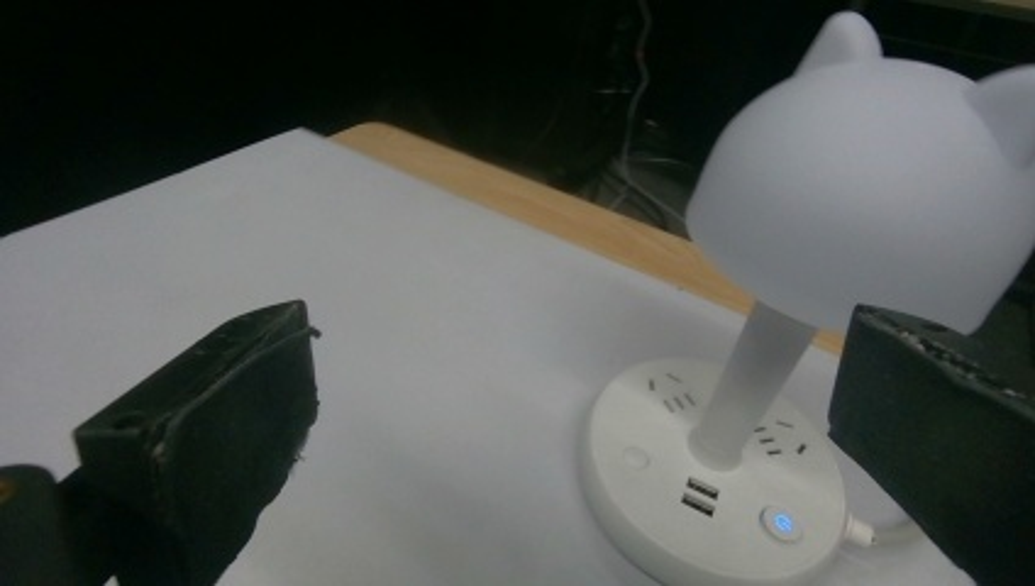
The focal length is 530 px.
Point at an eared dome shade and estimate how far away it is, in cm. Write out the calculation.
Location: (865, 201)
Endpoints: (830, 329), (909, 62)
Size in the image = sqrt((909 - 830)^2 + (329 - 62)^2) = 278 px
Real size: about 7.2 cm
Distance from the camera = focal length * real size / size in the image = 530 * 7.2 / 278 = 13.7 cm
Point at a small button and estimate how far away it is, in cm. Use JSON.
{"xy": [782, 526], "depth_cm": 21.3}
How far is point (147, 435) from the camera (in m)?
0.054
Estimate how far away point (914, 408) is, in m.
0.072
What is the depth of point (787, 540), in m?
0.209
